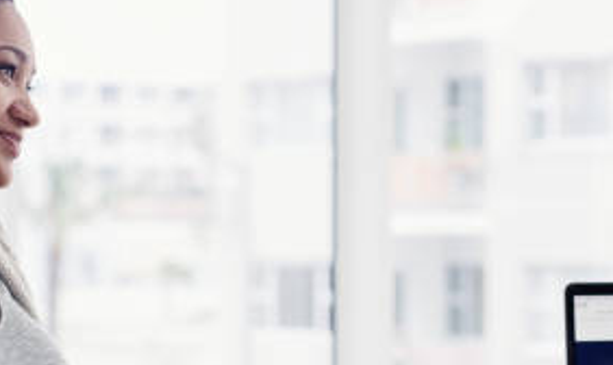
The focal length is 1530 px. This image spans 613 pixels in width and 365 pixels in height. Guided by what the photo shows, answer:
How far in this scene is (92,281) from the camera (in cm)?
276

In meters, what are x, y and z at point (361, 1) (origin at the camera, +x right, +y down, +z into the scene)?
(0.11, -0.35, 3.00)

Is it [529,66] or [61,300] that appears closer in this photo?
[61,300]

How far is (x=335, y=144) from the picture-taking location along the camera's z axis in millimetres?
3005

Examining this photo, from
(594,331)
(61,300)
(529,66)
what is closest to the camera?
(594,331)

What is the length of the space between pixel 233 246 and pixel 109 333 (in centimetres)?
31

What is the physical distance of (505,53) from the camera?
10.8 feet

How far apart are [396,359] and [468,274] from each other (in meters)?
0.28

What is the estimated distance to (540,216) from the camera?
334cm

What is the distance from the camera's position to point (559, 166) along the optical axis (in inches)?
132

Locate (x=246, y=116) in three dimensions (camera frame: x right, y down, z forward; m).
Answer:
(-0.12, -0.13, 2.97)

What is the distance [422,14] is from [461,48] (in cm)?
14

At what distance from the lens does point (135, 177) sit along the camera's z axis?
111 inches

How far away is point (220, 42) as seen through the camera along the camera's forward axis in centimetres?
296

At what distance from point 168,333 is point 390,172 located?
543 millimetres

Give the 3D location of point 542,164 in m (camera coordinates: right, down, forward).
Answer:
(0.51, -0.04, 3.33)

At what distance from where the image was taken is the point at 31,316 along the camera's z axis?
1.93 m

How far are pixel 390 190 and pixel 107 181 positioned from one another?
578 mm

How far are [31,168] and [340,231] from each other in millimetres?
655

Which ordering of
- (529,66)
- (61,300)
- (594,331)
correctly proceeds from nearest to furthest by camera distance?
1. (594,331)
2. (61,300)
3. (529,66)

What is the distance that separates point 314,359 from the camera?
2.99 m

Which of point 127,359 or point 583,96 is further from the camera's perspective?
point 583,96
